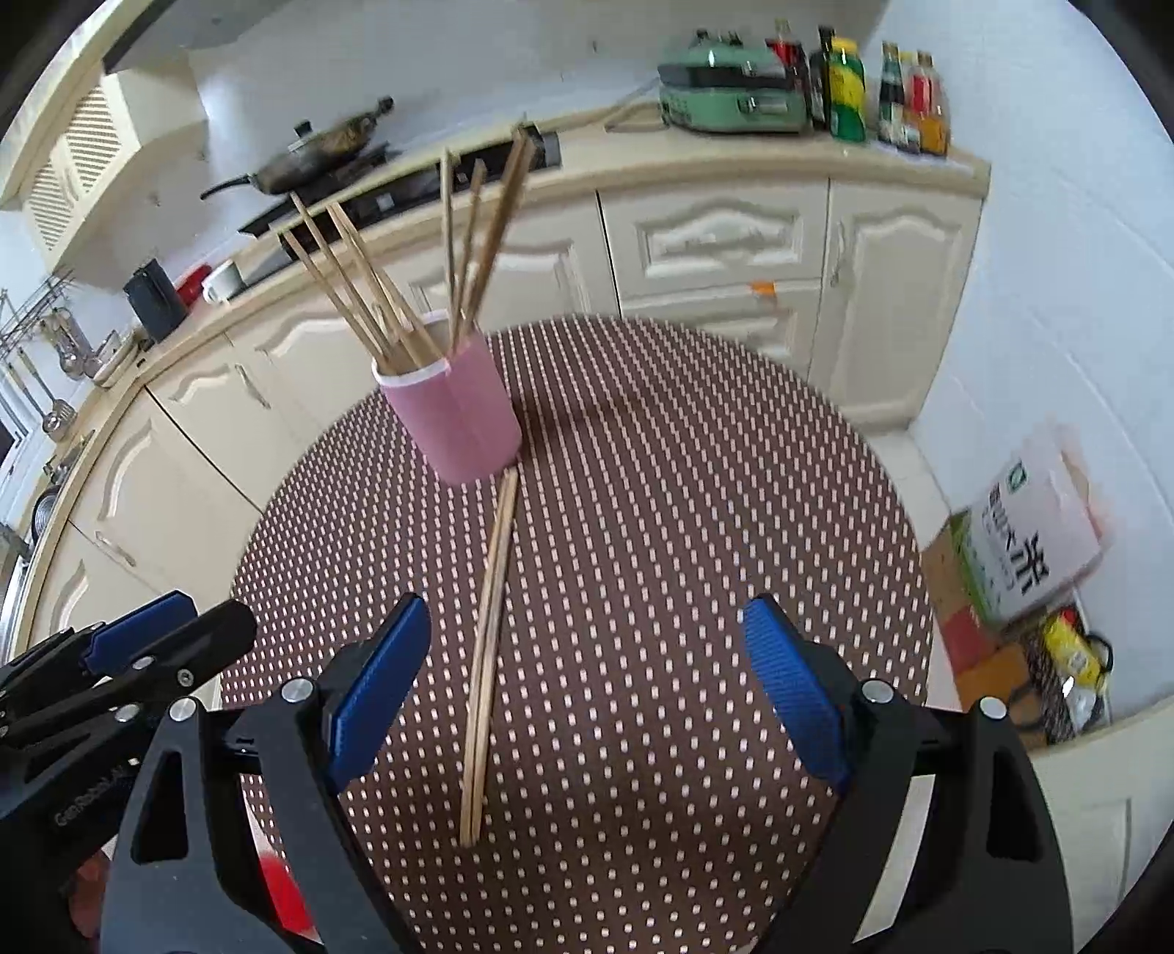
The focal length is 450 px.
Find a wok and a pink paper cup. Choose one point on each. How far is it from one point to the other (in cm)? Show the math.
Wok: pixel (315, 153), depth: about 60.9 cm
Pink paper cup: pixel (454, 405), depth: about 28.3 cm
Offset in the image plane: about 75.8 cm
Depth offset = 60.9 - 28.3 = 32.6 cm
Straight-line distance = sqrt(offset in the image plane^2 + depth offset^2) = sqrt(75.8^2 + 32.6^2) = 82.5 cm
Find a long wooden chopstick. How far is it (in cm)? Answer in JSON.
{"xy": [483, 674], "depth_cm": 24.6}
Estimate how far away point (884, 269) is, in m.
0.682
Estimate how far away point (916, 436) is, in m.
1.039
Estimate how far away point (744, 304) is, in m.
0.767
